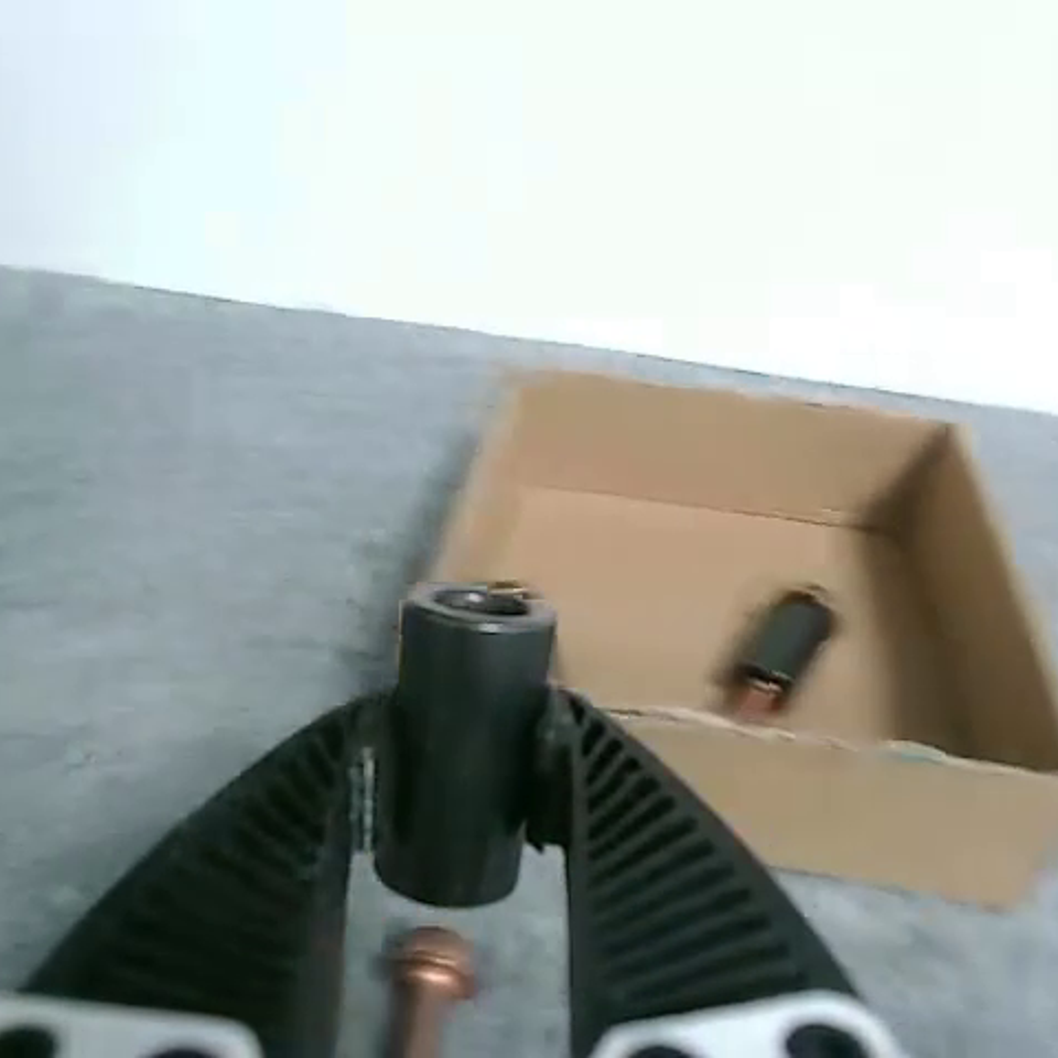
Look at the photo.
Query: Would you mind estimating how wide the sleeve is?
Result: 0.019 m
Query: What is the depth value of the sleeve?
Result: 0.117 m
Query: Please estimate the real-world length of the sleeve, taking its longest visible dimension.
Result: 0.040 m
